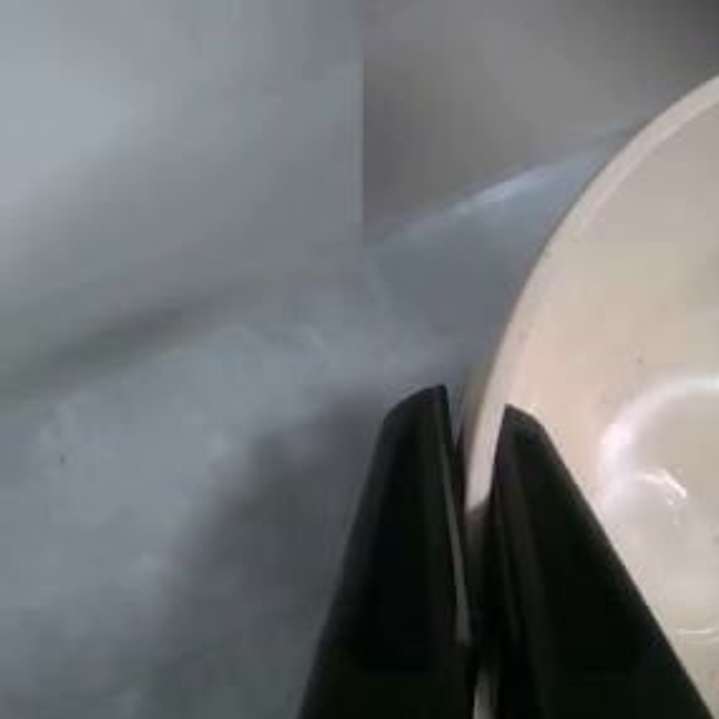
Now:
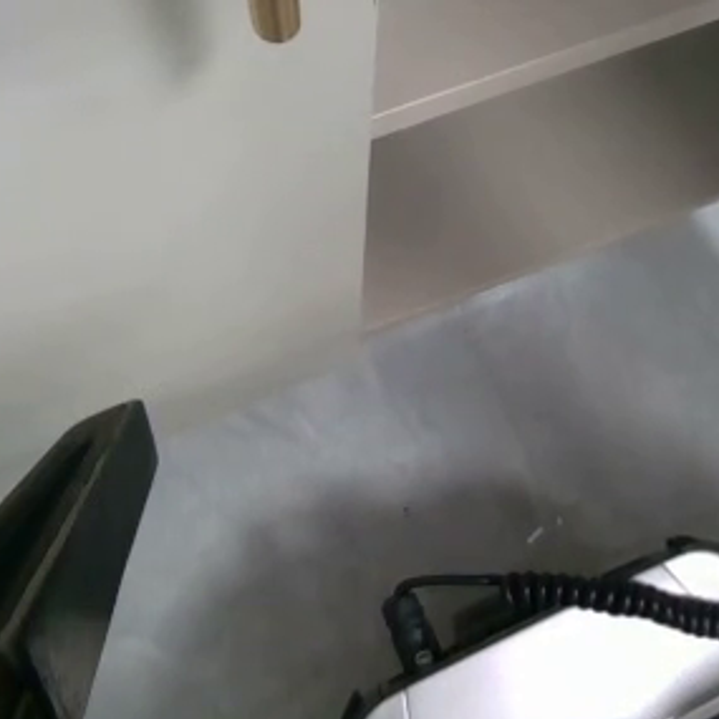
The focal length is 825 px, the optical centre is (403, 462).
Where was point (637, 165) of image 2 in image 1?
[653, 41]
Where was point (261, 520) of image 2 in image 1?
[270, 433]
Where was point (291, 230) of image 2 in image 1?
[279, 117]
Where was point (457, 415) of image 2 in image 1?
[467, 318]
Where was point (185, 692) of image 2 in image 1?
[202, 605]
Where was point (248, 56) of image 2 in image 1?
out of view
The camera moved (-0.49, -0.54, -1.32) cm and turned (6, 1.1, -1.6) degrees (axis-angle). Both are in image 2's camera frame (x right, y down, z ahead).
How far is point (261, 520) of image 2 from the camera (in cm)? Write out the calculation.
Same point in image 1: (270, 433)
Lens distortion: small
Without the rotation = (270, 433) rotated by (-6, -1.1, 1.6) degrees = (253, 516)
Shift in x = 253 - 261 = -8 px, too small to triangulate
Depth: about 72.0 cm
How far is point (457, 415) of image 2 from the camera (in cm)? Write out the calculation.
Same point in image 1: (467, 318)
Lens distortion: small
Without the rotation = (467, 318) rotated by (-6, -1.1, 1.6) degrees = (453, 407)
Shift in y = 407 - 415 = -8 px, too small to triangulate
Depth: about 74.6 cm
